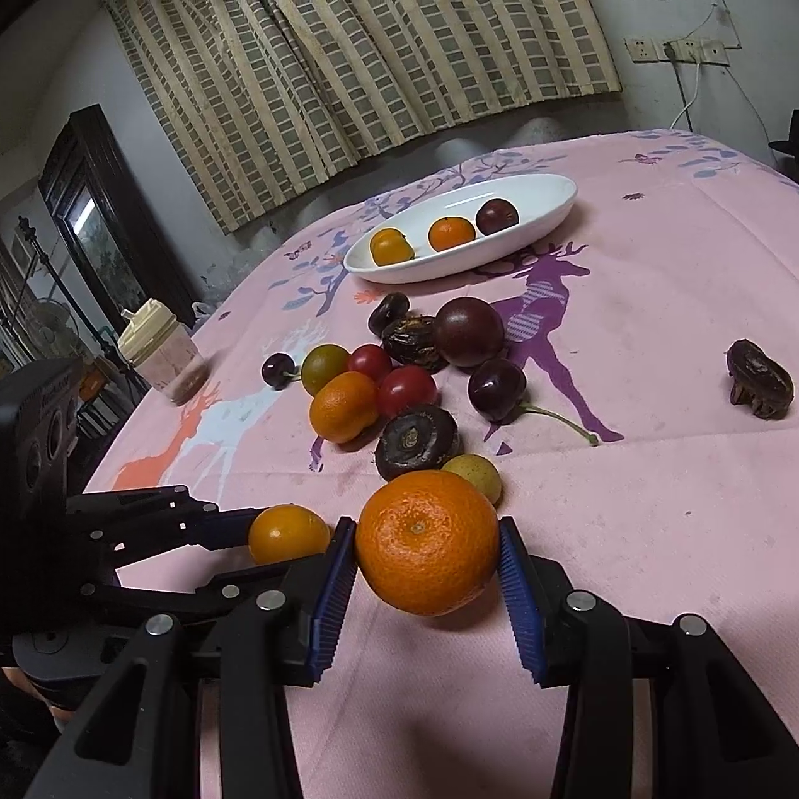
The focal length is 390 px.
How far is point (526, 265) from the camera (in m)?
0.283
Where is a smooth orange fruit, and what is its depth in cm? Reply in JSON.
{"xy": [426, 533], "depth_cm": 10.2}
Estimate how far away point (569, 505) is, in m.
0.140
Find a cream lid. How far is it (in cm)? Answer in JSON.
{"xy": [150, 325], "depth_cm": 34.5}
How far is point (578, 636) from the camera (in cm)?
6.8
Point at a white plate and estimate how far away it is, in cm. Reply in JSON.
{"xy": [542, 217], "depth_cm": 26.3}
